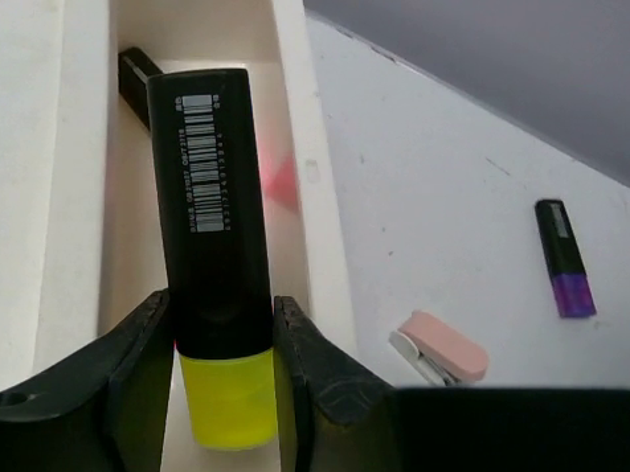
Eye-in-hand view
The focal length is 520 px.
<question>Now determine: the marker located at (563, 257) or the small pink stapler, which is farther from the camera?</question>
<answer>the marker</answer>
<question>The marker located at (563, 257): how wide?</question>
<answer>1.1 inches</answer>
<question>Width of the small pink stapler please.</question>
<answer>2.5 inches</answer>
